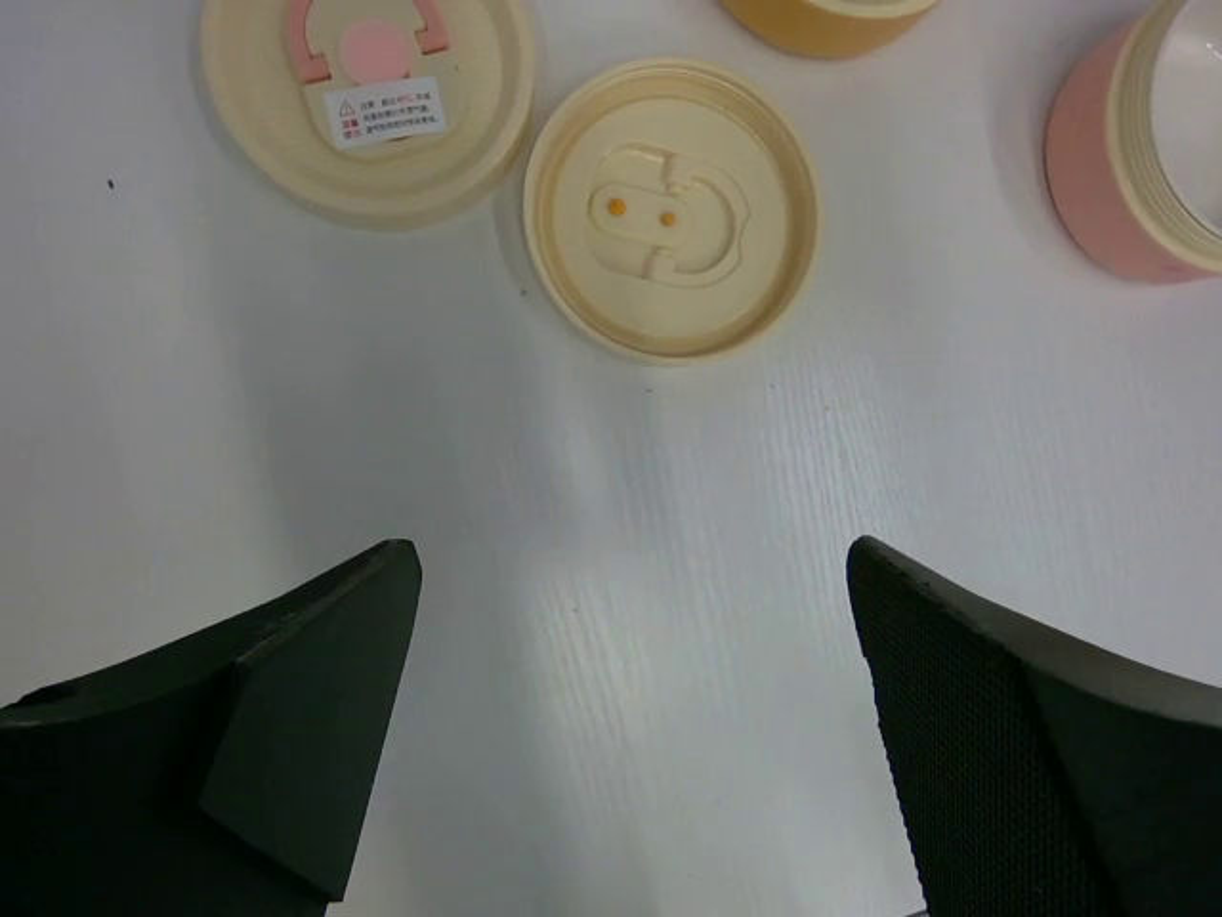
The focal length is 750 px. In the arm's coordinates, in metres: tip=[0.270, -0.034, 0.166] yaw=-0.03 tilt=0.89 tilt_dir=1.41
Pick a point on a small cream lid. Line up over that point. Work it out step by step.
Small cream lid: pixel (673, 201)
Going straight down, the gripper lands at: (570, 510)
Offset right in the picture ≈ 0.040 m
Offset up in the picture ≈ 0.121 m
Picture right, in the arm's axes = (cos(yaw), sin(yaw)) = (cos(-0.03), sin(-0.03)) = (1.000, -0.030)
Picture up, in the arm's axes = (-sin(yaw), cos(yaw)) = (0.030, 1.000)
Move = offset right · picture right + offset up · picture up = 0.040 · (1.000, -0.030) + 0.121 · (0.030, 1.000) = (0.044, 0.120) m
New position = tip + move = (0.270, -0.034) + (0.044, 0.120) = (0.314, 0.086) m
Length of the move = √(0.044² + 0.120²) = 0.128 m
Lined up before the move (within 0.02 m)? 0.128 ≥ 0.02, so no
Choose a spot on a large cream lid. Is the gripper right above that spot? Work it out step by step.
Large cream lid: pixel (291, 65)
Going straight down, the gripper lands at: (570, 510)
Offset right in the picture ≈ -0.100 m
Offset up in the picture ≈ 0.159 m
Picture right, in the arm's axes = (cos(yaw), sin(yaw)) = (cos(-0.03), sin(-0.03)) = (1.000, -0.030)
Picture up, in the arm's axes = (-sin(yaw), cos(yaw)) = (0.030, 1.000)
Move = offset right · picture right + offset up · picture up = -0.100 · (1.000, -0.030) + 0.159 · (0.030, 1.000) = (-0.095, 0.162) m
New position = tip + move = (0.270, -0.034) + (-0.095, 0.162) = (0.175, 0.128) m
Length of the move = √((-0.095)² + 0.162²) = 0.188 m
Lined up (within 0.02 m)? 0.188 ≥ 0.02, so no
